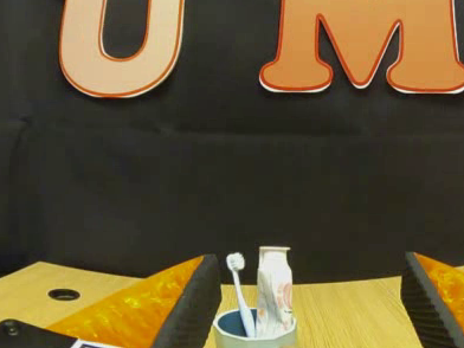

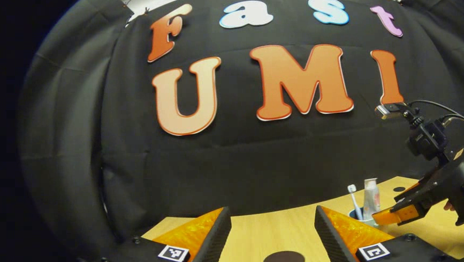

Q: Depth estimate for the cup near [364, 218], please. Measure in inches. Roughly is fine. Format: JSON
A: {"estimate_in": 11}
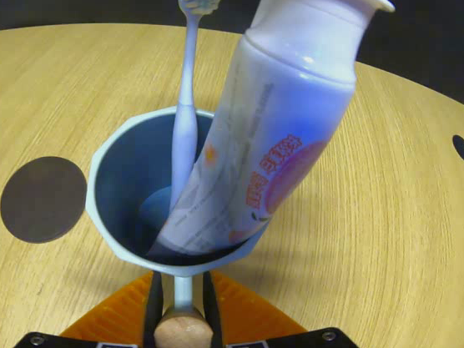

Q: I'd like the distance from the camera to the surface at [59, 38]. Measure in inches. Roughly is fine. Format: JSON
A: {"estimate_in": 13}
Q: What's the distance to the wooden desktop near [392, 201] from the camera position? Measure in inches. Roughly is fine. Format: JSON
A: {"estimate_in": 9}
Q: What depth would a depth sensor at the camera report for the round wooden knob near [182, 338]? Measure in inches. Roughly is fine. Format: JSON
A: {"estimate_in": 3}
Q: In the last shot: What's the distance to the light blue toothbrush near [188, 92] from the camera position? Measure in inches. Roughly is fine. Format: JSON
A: {"estimate_in": 5}
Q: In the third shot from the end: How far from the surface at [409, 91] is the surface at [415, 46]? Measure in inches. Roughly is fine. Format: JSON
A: {"estimate_in": 4}
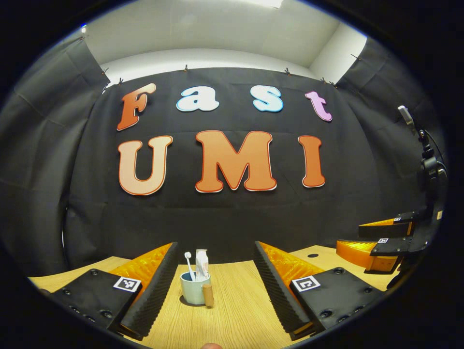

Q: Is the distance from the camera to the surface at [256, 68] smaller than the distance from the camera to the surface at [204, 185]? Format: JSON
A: {"estimate": false}
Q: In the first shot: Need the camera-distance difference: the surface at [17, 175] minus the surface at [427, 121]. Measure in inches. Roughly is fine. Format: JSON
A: {"estimate_in": 5}
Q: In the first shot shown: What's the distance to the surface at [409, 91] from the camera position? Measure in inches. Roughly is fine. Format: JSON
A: {"estimate_in": 25}
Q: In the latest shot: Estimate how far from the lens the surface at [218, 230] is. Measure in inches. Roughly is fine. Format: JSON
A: {"estimate_in": 28}
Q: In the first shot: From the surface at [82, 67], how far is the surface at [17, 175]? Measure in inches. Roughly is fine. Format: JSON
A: {"estimate_in": 13}
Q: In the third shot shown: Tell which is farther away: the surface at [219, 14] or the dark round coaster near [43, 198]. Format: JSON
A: {"estimate": "surface at [219, 14]"}
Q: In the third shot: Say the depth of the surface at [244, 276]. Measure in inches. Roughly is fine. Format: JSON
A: {"estimate_in": 8}
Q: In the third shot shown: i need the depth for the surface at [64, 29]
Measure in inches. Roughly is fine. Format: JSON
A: {"estimate_in": 13}
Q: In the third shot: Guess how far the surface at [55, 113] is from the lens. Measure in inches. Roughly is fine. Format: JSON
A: {"estimate_in": 9}
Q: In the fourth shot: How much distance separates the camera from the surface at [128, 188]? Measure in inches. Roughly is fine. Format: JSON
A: {"estimate_in": 26}
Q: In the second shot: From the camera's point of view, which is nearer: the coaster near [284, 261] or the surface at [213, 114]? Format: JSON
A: {"estimate": "coaster near [284, 261]"}
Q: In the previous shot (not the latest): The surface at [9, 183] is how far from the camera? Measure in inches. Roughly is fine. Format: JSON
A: {"estimate_in": 7}
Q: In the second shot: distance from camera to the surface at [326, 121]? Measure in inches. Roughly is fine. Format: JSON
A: {"estimate_in": 24}
